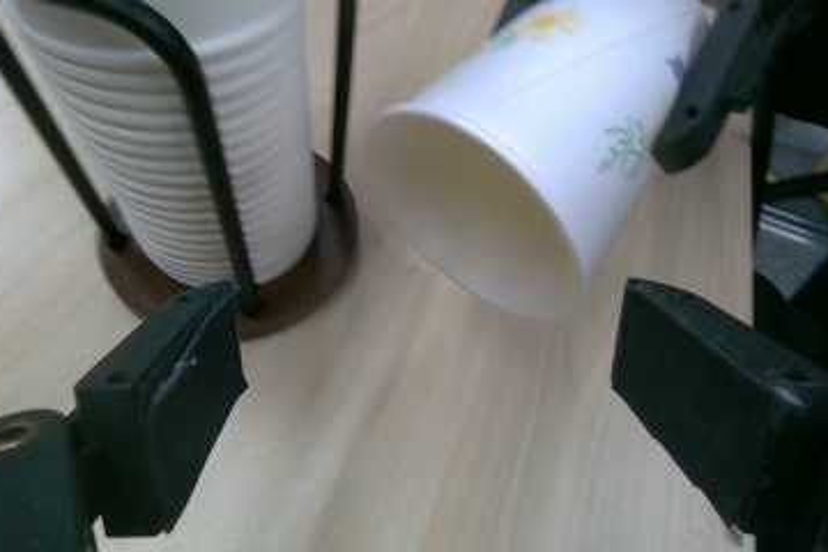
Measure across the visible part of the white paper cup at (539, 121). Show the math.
True span ~ 5.5 cm
Edge pixels: (450, 73), (646, 180)
Apparent span = sqrt((646 - 450)**2 + (180 - 73)**2) = 223 px
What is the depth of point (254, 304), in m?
0.184
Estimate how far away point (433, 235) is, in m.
0.149
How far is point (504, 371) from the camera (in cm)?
20.0
